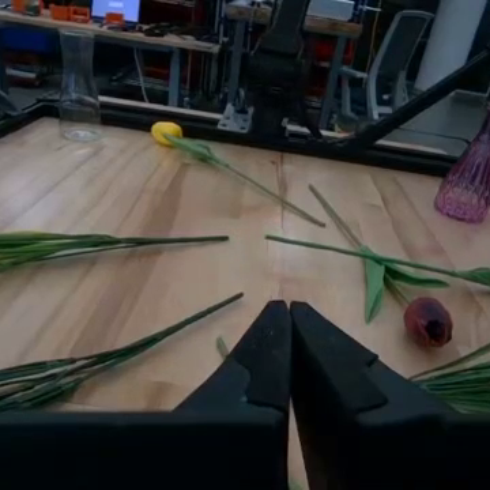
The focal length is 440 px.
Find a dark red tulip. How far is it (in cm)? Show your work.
Position in the image: (428, 317)
Edge pixels: (428, 297), (428, 346)
Apparent size = 346 - 297 = 49 px
True size: about 3.8 cm
Distance from the camera = focal length * true size / apparent size = 440 * 3.8 / 49 = 34.1 cm
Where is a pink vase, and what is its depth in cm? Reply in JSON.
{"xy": [470, 185], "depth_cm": 58.9}
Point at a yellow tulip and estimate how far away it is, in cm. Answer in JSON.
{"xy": [164, 128], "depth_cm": 67.0}
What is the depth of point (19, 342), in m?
0.279
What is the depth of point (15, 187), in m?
0.462
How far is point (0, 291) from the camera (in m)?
0.316
